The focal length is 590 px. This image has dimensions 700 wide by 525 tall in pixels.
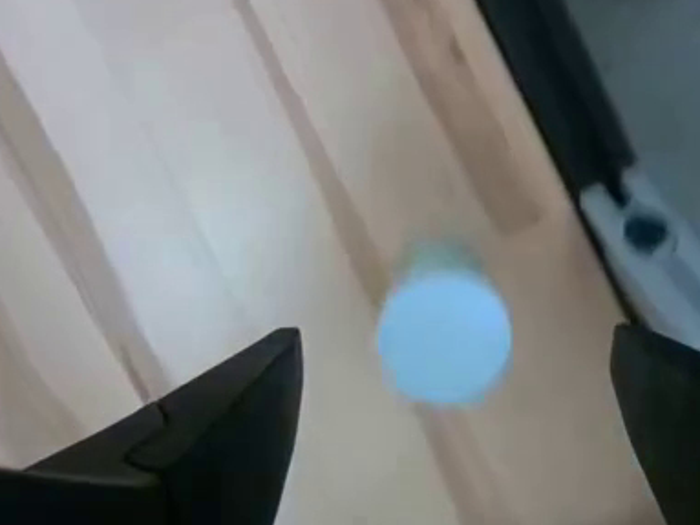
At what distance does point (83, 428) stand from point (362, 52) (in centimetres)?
14.3

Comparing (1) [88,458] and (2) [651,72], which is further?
(2) [651,72]

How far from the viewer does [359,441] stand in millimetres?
181

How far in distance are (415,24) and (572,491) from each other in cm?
14.4

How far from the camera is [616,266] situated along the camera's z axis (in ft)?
0.513

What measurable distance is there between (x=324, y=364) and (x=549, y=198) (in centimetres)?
8.1

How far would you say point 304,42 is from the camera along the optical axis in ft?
0.539

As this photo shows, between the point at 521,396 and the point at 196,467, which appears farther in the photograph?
the point at 521,396

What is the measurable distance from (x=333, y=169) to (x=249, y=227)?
3.0 centimetres

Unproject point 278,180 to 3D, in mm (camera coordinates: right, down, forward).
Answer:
(-20, -24, 172)

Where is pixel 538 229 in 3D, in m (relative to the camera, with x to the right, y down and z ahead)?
(0.053, -0.009, 0.163)

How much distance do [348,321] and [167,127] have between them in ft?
0.250

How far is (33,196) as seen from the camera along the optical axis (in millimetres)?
182

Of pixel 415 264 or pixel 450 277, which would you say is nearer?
pixel 450 277

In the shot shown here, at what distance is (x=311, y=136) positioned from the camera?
168 mm

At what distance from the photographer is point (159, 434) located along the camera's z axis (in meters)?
0.068

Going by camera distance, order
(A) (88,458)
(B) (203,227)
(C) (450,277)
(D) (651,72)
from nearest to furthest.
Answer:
(A) (88,458), (C) (450,277), (D) (651,72), (B) (203,227)

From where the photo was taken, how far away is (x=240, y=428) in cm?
7.7

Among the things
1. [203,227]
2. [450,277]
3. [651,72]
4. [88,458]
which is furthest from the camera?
[203,227]

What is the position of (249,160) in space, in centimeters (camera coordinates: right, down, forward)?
(-2.8, -2.9, 17.2)

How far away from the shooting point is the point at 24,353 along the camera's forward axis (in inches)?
7.51

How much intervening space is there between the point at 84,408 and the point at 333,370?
0.079m

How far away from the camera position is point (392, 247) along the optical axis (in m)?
0.170
